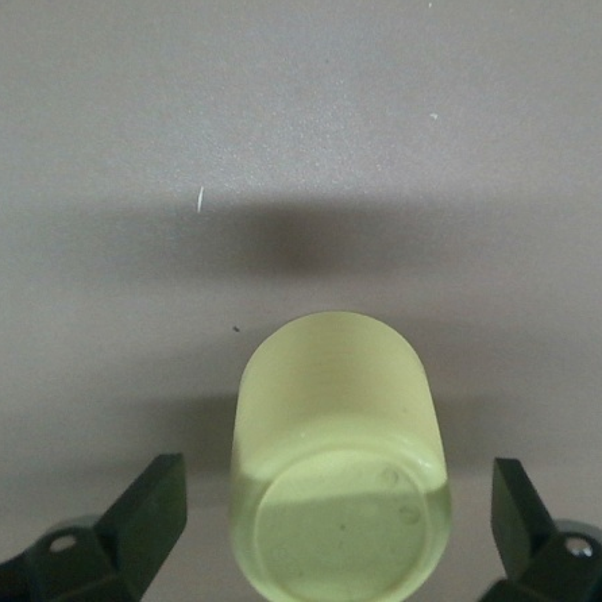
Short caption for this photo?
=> Yellow cup between two dark gripper fingers
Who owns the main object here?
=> Can't tell from the photo.
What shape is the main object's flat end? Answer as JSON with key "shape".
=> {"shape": "round"}
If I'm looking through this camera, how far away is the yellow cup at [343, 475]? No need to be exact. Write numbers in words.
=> Twelve centimetres
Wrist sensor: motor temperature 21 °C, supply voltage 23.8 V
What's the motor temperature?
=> 21 °C
